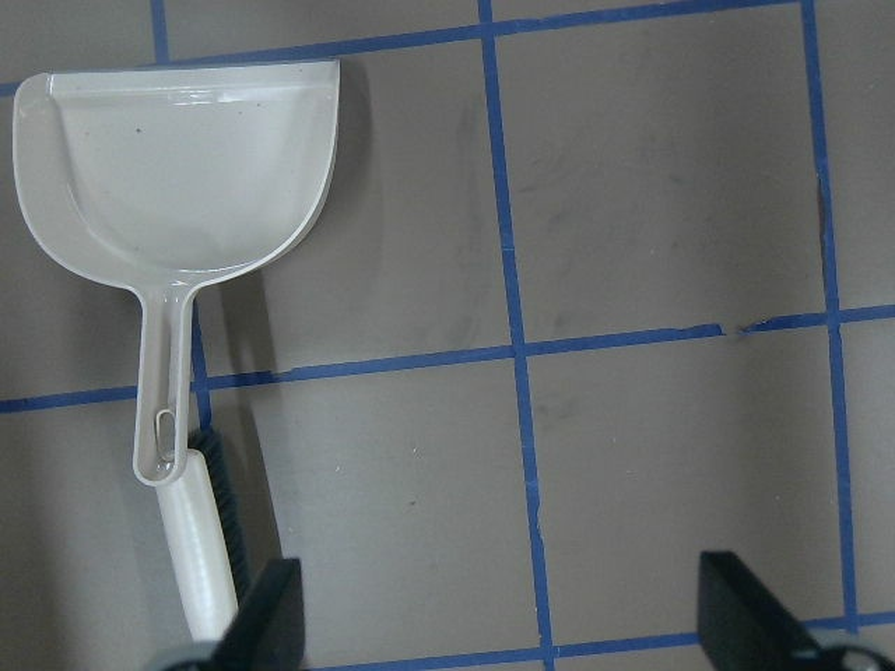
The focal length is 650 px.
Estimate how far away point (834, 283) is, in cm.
48.5
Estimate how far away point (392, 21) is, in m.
0.477
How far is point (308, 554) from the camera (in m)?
0.506
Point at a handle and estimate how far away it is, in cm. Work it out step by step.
Pixel: (162, 390)
Opposite edges: (159, 484), (166, 289)
Size in the image = sqrt((166 - 159)**2 + (484 - 289)**2) = 195 px
Physical size ~ 12.7 cm
Distance from the camera = focal length * physical size / size in the image = 650 * 12.7 / 195 = 42.3 cm
